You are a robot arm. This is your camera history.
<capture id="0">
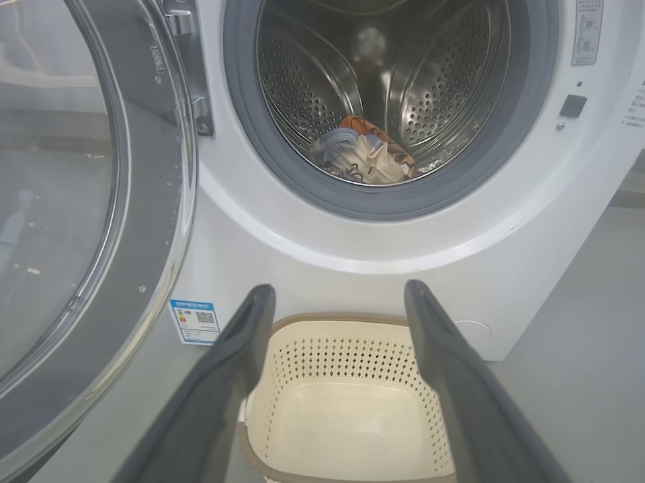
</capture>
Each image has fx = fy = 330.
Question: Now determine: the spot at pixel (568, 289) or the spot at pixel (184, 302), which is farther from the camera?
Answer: spot at pixel (568, 289)

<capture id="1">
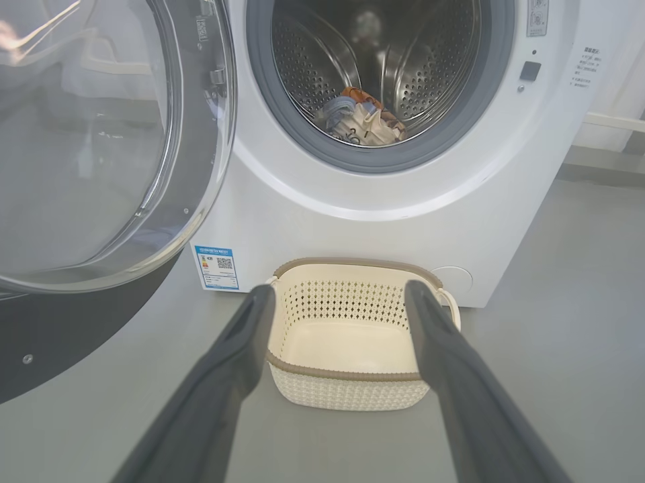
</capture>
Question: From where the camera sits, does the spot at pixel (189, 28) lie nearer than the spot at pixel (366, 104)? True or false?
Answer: true

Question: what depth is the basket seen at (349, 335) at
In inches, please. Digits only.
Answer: 23.5

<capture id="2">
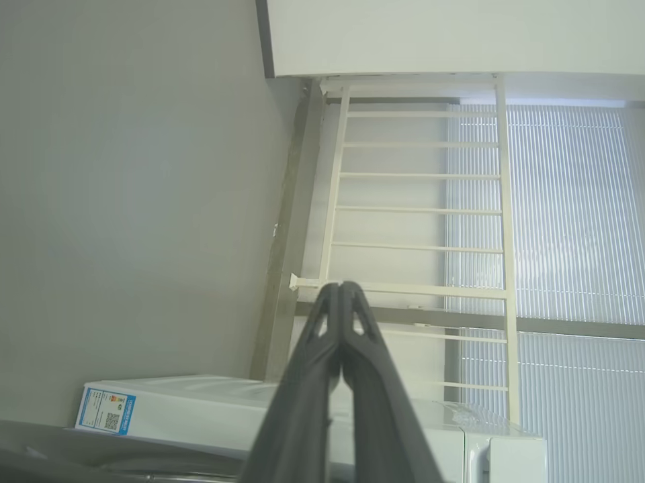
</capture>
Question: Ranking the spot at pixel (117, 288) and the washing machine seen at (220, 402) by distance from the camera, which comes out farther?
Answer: spot at pixel (117, 288)

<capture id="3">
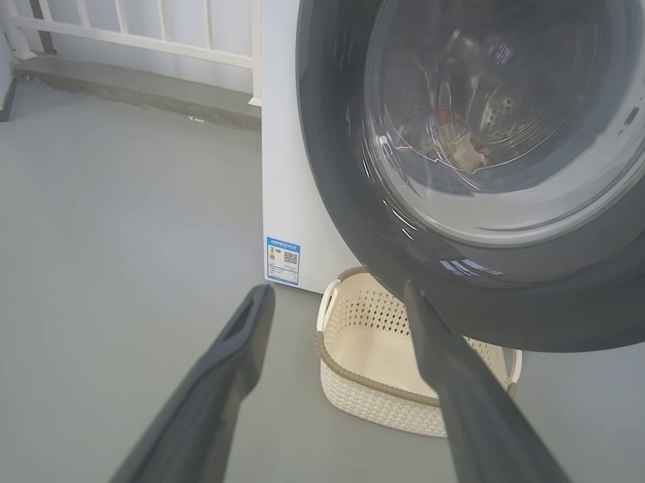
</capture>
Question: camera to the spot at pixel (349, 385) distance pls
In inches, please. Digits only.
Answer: 16.1

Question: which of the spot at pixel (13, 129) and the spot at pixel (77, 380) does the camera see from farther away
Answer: spot at pixel (13, 129)

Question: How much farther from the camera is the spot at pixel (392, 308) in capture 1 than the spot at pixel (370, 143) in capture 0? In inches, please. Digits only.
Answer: 5.4

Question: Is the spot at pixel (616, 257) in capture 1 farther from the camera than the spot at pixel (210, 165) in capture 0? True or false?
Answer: true

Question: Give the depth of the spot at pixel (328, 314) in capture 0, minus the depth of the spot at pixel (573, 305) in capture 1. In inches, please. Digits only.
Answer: -7.2

